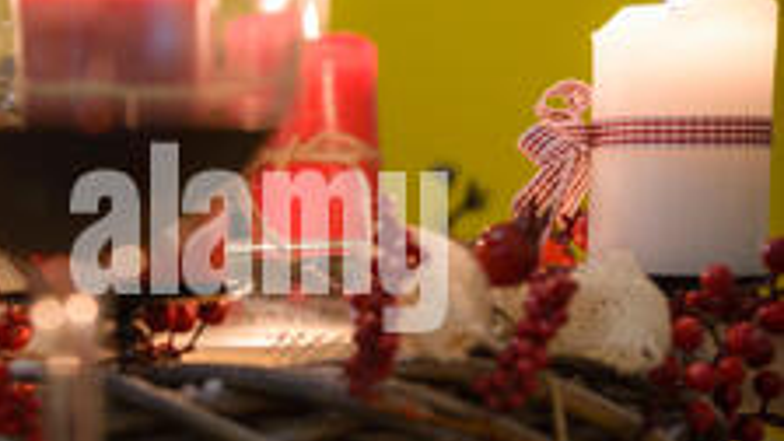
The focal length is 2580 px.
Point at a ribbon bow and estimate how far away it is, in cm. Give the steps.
Location: (558, 152)
Opposite edges: (551, 218), (568, 78)
Span in the image = sqrt((568 - 551)^2 + (218 - 78)^2) = 141 px
Real span ≈ 4.2 cm
Distance from the camera = focal length * real span / span in the image = 2580 * 4.2 / 141 = 76.9 cm
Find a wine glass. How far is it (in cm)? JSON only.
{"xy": [47, 64], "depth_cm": 47.5}
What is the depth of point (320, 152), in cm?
69.1
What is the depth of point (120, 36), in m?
0.474
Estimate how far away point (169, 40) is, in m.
0.474
